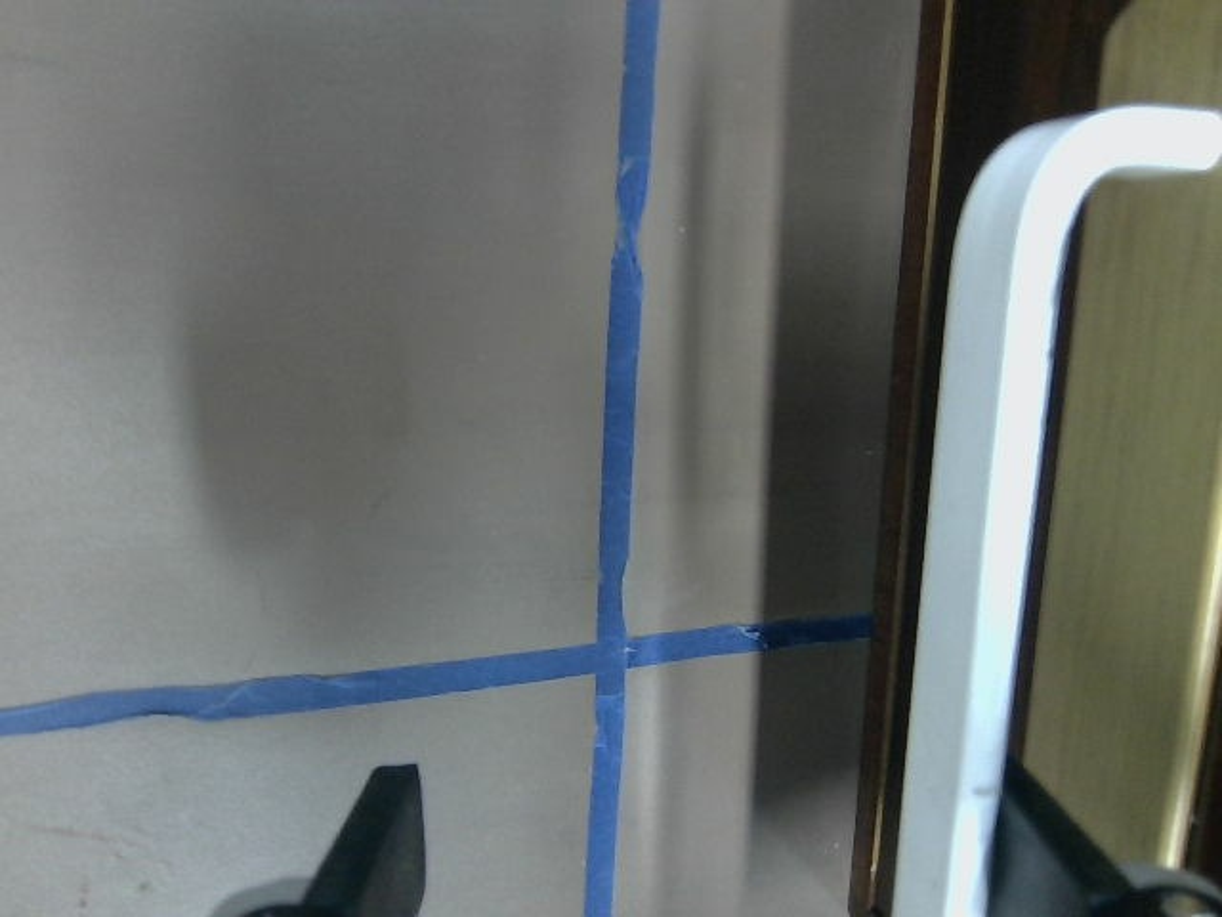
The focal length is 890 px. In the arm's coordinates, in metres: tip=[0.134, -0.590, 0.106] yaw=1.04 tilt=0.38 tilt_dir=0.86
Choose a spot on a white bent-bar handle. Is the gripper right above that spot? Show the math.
White bent-bar handle: at (1028, 190)
Spot straight below the gripper: (519, 592)
Error right in the picture ≈ 0.047 m
Error up in the picture ≈ 0.100 m
Picture right, in the arm's axes = (cos(yaw), sin(yaw)) = (cos(1.04), sin(1.04)) = (0.506, 0.862)
Picture up, in the arm's axes = (-sin(yaw), cos(yaw)) = (-0.862, 0.506)
Move = error right * picture right + error up * picture up = 0.047 * (0.506, 0.862) + 0.100 * (-0.862, 0.506) = (-0.062, 0.091) m
Target = tip + move = (0.134, -0.590) + (-0.062, 0.091) = (0.072, -0.499) m
Distance to move = sqrt((-0.062)^2 + 0.091^2) = 0.110 m
Lined up (within 0.02 m)? 0.110 >= 0.02, so no
